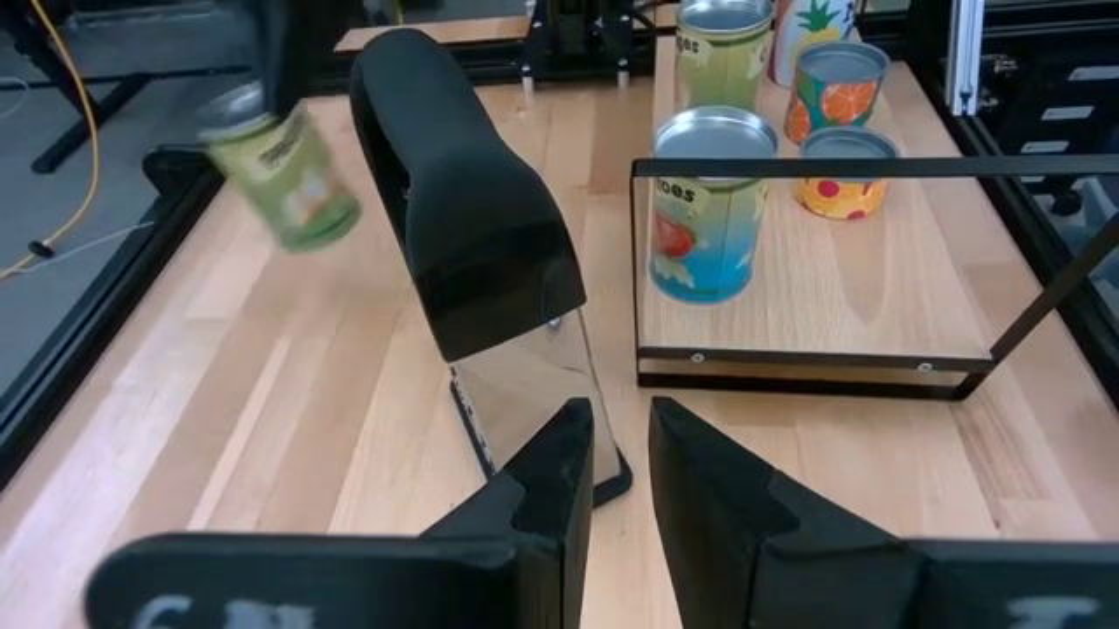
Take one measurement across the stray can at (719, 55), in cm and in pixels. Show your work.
Physical span ≈ 6.1 cm
Edge pixels: (677, 55), (764, 55)
Span in pixels = 764 − 677 = 87 px
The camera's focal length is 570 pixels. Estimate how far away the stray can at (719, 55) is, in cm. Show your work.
Depth = focal length × physical span / span in pixels = 570 × 6.1 / 87 = 40.0 cm
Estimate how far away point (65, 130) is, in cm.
237.5
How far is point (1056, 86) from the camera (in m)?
0.592
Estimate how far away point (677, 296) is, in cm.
36.1
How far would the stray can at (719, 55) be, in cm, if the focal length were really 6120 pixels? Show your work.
Depth = focal length × physical span / span in pixels = 6120 × 6.1 / 87 = 429.1 cm
